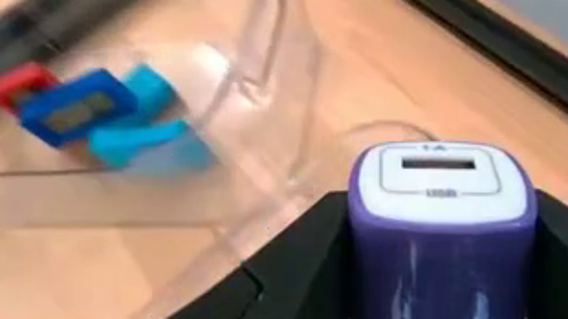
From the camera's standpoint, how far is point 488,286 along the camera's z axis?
0.086 m

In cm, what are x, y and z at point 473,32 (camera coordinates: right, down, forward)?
(11.9, -8.0, 35.6)

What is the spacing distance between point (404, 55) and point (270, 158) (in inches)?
4.24

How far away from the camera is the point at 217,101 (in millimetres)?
420

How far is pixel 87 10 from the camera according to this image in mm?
517

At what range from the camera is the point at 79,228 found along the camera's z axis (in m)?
0.411

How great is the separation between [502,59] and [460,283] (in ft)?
0.936

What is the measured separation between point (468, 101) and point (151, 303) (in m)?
0.216

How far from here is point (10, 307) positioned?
0.400m

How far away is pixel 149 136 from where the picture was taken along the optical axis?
385mm

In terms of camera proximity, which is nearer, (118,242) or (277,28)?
(118,242)

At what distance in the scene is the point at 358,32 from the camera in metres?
0.403

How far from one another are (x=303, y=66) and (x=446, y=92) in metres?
0.104

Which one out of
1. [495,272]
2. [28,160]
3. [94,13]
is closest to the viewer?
[495,272]

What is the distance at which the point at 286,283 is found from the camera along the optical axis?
7.2cm

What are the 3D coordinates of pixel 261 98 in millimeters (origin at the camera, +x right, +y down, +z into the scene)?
(-14, -42, 407)

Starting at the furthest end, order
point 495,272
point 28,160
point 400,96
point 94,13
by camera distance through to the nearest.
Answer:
point 94,13 > point 28,160 > point 400,96 > point 495,272

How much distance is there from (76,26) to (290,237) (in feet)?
1.568

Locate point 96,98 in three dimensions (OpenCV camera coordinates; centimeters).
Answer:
(-11.6, -4.0, 39.9)

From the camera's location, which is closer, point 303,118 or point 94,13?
point 303,118

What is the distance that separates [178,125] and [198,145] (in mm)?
20

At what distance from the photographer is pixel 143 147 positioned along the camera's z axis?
1.265ft
